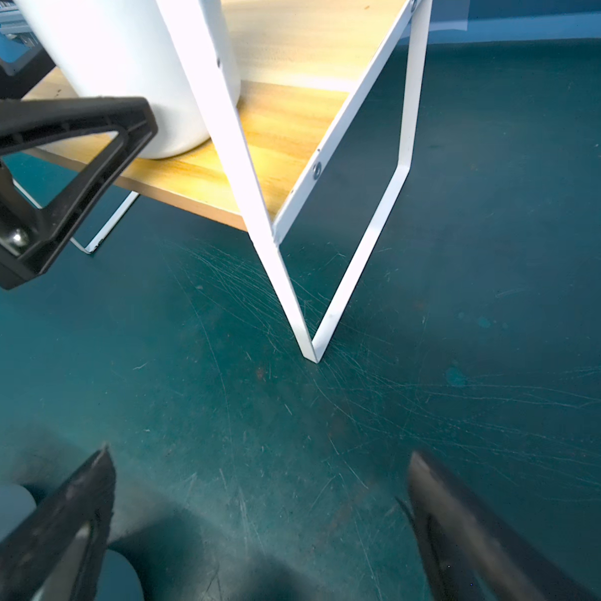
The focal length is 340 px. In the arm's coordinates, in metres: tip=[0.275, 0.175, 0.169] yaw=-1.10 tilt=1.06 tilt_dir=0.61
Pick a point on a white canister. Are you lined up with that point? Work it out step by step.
White canister: at (108, 42)
Going straight down, the gripper lands at: (311, 507)
Offset right in the image ≈ -0.042 m
Offset up in the image ≈ 0.133 m
Image right, in the arm's axes = (cos(yaw), sin(yaw)) = (cos(-1.10), sin(-1.10)) = (0.454, -0.891)
Image up, in the arm's axes = (-sin(yaw), cos(yaw)) = (0.891, 0.454)
Move = offset right × image right + offset up × image up = -0.042 × (0.454, -0.891) + 0.133 × (0.891, 0.454) = (0.099, 0.098) m
Target = tip + move = (0.275, 0.175) + (0.099, 0.098) = (0.374, 0.273) m
Distance to move = √(0.099² + 0.098²) = 0.139 m
Lined up (within 0.02 m)? 0.139 ≥ 0.02, so no
